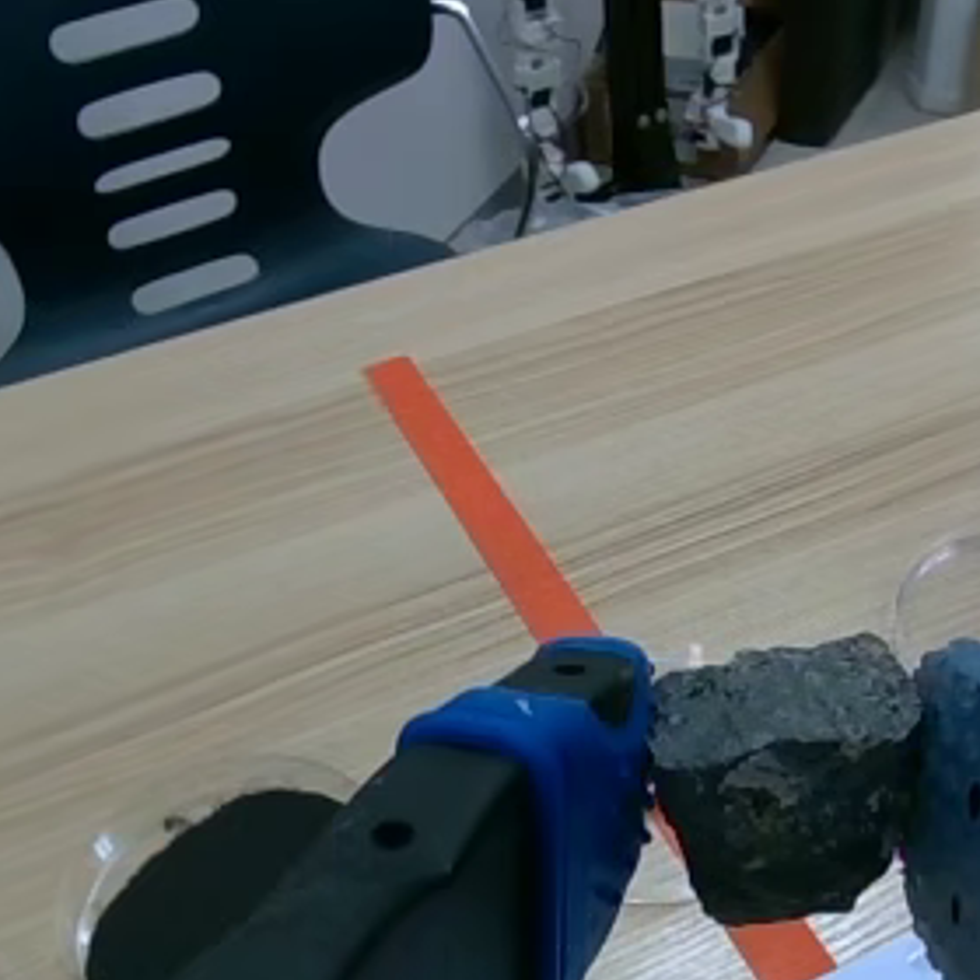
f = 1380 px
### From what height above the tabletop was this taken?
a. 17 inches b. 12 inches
b. 12 inches

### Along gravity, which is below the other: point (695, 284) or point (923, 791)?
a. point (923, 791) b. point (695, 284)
b. point (695, 284)

